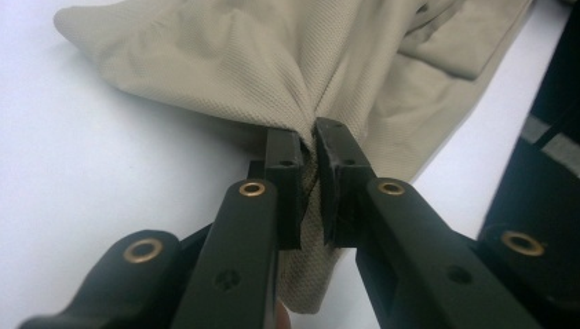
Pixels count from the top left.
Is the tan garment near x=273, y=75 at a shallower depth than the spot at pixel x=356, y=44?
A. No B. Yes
B
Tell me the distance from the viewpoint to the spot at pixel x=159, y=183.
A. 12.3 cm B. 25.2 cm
A
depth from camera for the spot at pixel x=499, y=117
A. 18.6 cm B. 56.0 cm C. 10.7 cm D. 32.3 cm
A
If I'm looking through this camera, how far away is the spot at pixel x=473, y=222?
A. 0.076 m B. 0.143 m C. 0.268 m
B
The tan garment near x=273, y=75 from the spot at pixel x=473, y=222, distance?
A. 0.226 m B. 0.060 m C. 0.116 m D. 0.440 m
C
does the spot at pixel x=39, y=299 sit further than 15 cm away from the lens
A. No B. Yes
A
